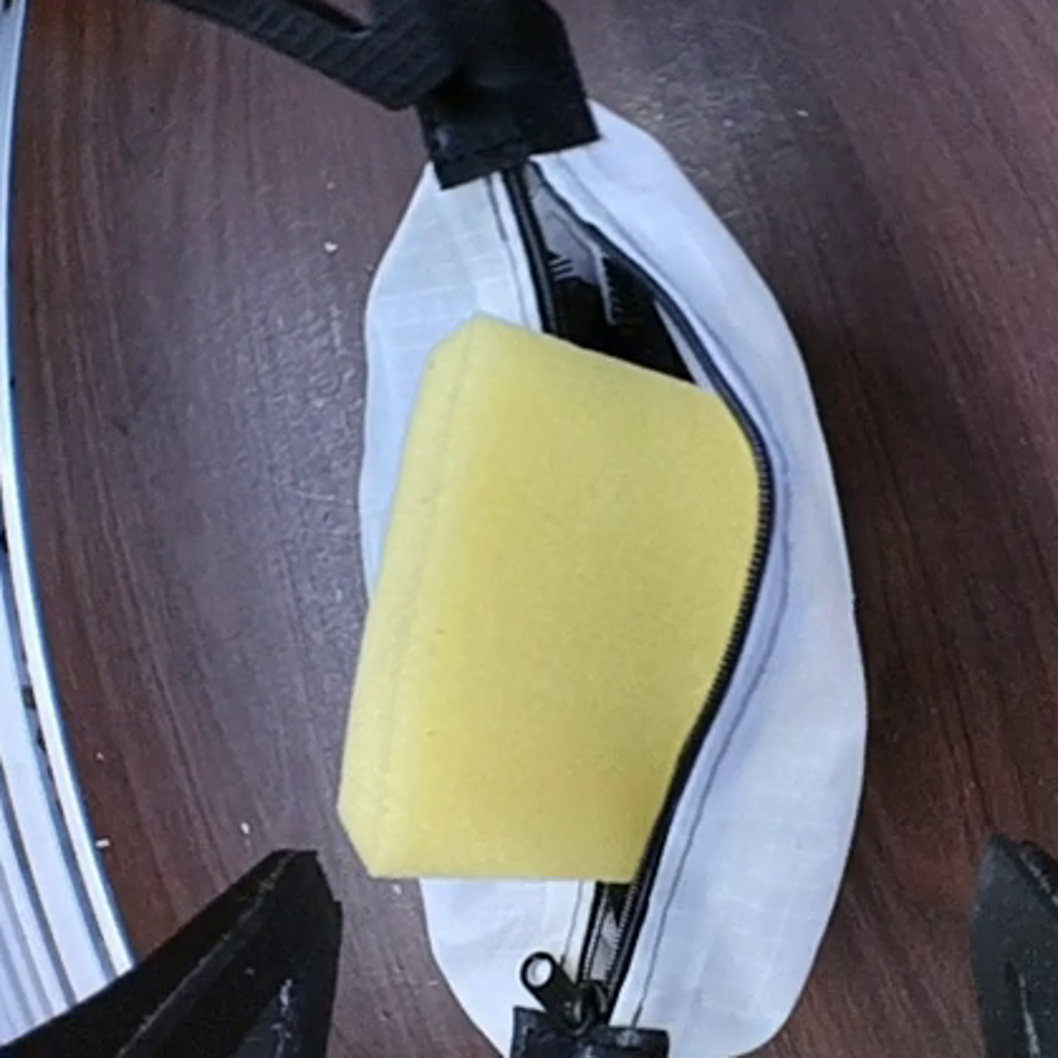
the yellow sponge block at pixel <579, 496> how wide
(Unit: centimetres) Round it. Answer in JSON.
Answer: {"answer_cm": 6}
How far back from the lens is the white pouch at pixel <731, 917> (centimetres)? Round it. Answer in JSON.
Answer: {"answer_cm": 13}
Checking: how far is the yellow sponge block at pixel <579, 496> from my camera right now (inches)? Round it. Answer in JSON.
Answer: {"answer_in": 5}
